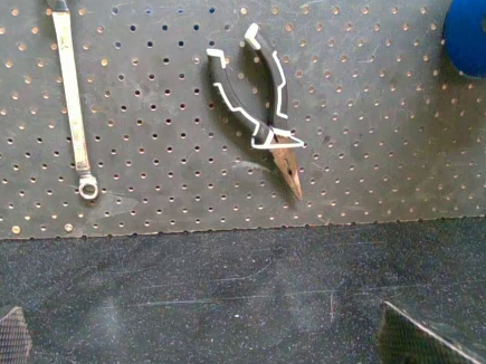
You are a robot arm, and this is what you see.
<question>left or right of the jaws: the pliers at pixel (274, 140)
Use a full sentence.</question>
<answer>With the gripper as reference, the pliers at pixel (274, 140) sits to the right.</answer>
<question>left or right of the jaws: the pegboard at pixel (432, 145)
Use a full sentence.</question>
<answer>With the gripper as reference, the pegboard at pixel (432, 145) sits to the right.</answer>
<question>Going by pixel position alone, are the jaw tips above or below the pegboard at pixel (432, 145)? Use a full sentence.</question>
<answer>The jaw tips appear below the pegboard at pixel (432, 145) in the image.</answer>
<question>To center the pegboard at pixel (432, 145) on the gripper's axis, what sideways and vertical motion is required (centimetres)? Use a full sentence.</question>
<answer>It's 22.1 cm to the right and 4.4 cm down in the gripper's frame.</answer>
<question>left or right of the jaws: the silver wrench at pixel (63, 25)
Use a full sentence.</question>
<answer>With the gripper as reference, the silver wrench at pixel (63, 25) sits to the left.</answer>
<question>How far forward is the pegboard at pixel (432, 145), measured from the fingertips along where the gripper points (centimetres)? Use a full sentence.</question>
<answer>Along the gripper's pointing direction, the pegboard at pixel (432, 145) lies ahead of the fingertips by 28.6 cm.</answer>
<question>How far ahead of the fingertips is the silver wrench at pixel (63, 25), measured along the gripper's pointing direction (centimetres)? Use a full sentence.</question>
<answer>The fingertips would draw even with the silver wrench at pixel (63, 25) after a forward move of 23.8 cm.</answer>
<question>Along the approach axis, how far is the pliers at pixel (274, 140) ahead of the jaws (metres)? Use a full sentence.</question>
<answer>In the pointing direction, the distance still to close between the jaws and the pliers at pixel (274, 140) is 0.251 m.</answer>
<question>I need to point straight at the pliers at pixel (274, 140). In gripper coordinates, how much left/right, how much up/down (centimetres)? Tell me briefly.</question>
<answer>Shift 5.7 cm to the right and 3.0 cm down.</answer>
